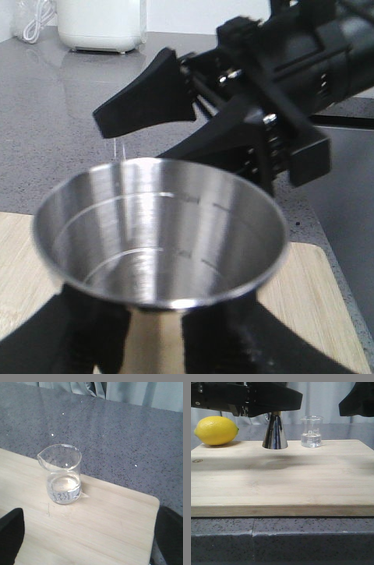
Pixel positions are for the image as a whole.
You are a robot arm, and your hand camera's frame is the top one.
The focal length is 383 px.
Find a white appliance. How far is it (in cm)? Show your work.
Position in the image: (101, 23)
Edges: (58, 26), (146, 26)
Size in pixels = 146 − 58 = 88 px
Actual size ≈ 21.2 cm
Depth = focal length × actual size / size in pixels = 383 × 21.2 / 88 = 92.3 cm
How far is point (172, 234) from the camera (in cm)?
13.3
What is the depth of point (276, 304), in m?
0.250
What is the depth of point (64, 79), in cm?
74.5
